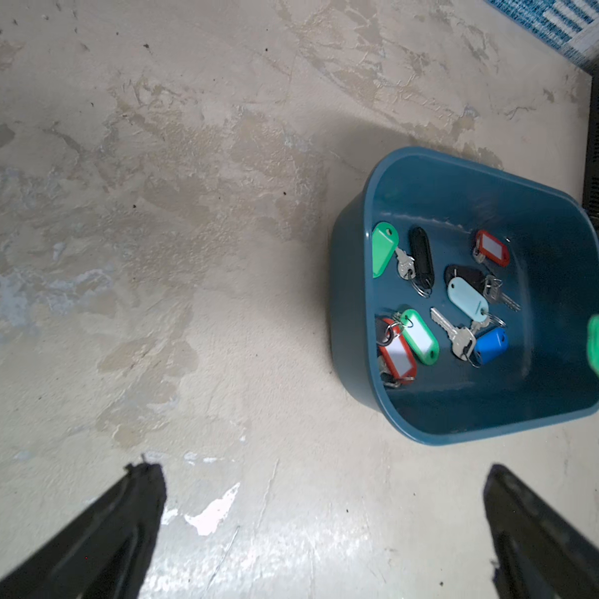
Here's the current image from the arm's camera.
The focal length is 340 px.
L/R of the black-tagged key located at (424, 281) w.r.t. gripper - Right
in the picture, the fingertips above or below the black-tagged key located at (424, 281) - Below
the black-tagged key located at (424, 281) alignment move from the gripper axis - Right 8.0 cm / down 2.8 cm
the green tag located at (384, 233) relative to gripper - Right 4.6 cm / up 0.7 cm / forward 18.9 cm
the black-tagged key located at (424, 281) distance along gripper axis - 18.2 cm
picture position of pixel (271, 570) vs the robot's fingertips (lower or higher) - Lower
